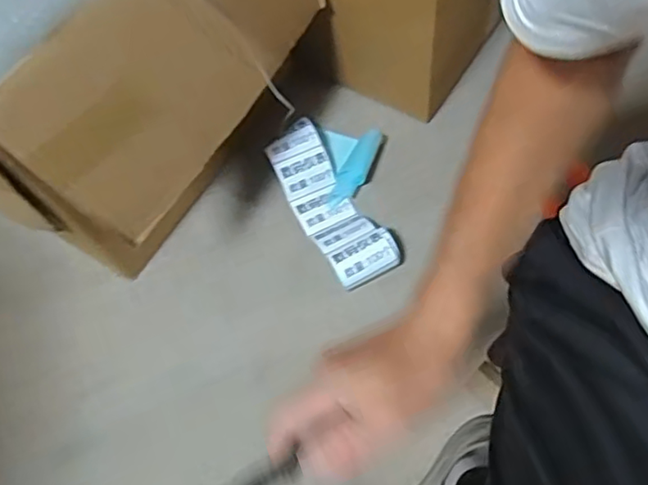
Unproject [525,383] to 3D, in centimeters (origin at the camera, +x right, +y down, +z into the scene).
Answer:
(13.7, 9.6, 41.5)

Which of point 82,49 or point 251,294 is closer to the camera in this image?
point 82,49

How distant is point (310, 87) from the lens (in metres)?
1.012

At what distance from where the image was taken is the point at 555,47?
316 millimetres

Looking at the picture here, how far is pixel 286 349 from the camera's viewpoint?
0.816 meters

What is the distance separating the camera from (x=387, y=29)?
40.22 inches

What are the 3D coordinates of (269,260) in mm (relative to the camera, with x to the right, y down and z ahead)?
(-79, 25, 874)

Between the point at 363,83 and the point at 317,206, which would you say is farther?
the point at 363,83

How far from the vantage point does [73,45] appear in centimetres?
56.3

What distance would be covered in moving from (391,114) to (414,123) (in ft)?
0.129

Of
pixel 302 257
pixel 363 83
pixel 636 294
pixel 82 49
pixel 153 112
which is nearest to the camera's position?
pixel 636 294

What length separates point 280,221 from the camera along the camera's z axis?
0.893 meters

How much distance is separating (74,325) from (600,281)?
68.1 cm

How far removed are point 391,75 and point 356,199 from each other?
0.315 metres

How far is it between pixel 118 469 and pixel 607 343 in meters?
0.621

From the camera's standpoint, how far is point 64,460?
781 mm

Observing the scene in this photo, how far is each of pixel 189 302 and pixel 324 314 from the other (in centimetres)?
18.9

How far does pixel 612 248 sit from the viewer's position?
414mm

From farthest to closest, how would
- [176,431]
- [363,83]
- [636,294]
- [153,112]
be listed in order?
[363,83] > [176,431] > [153,112] > [636,294]

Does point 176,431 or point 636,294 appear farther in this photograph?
point 176,431

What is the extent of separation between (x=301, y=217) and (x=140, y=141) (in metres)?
0.291

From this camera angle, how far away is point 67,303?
855mm

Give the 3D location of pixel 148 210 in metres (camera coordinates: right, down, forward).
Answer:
(-0.193, -0.036, 0.664)
